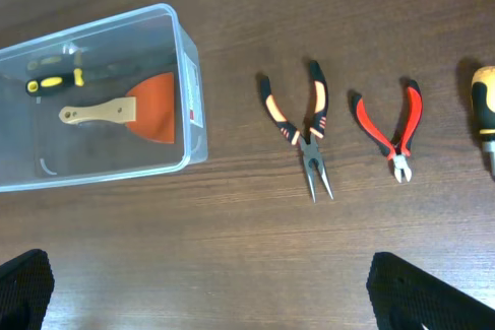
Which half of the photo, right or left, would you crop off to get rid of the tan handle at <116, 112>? left
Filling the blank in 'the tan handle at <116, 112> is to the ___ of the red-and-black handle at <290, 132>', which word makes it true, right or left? left
